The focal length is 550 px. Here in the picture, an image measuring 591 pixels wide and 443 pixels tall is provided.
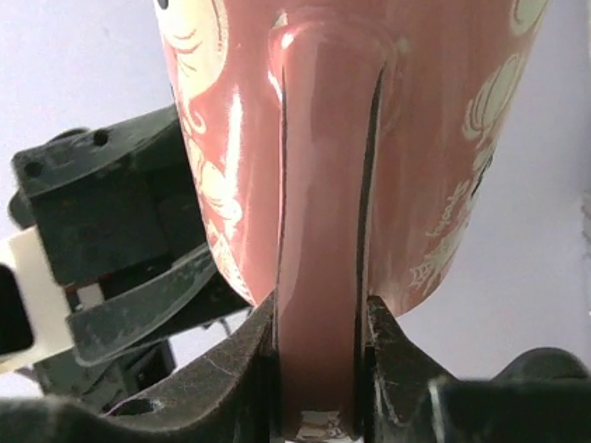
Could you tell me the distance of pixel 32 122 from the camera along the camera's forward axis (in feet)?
2.05

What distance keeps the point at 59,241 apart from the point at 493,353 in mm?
538

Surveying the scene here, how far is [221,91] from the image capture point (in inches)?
4.17

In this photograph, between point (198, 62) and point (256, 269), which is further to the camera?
point (256, 269)

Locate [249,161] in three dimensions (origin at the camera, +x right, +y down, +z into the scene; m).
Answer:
(-0.009, -0.012, 0.116)

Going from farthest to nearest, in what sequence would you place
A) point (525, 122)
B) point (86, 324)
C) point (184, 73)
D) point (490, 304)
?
point (490, 304) → point (525, 122) → point (86, 324) → point (184, 73)

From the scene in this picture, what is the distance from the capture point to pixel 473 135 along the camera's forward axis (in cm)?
11.2

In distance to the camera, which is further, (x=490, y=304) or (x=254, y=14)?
(x=490, y=304)

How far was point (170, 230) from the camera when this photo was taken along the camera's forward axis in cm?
25.4

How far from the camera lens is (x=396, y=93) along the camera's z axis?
97 mm

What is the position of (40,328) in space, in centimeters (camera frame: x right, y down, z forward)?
(-11.2, 4.7, 25.3)

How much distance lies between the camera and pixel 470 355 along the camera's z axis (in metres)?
0.65

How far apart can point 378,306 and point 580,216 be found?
52.7 centimetres

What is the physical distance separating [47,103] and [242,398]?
23.89 inches

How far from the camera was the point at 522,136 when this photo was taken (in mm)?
547

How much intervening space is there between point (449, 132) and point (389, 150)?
0.01 m

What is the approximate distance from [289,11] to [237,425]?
6.4 cm

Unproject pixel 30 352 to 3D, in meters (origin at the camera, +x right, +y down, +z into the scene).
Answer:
(-0.116, 0.058, 0.252)

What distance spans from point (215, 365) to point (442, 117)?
0.06 m

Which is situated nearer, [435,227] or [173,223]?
[435,227]

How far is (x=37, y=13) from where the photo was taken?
22.94 inches

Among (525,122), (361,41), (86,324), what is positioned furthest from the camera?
(525,122)

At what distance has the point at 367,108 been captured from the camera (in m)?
0.09
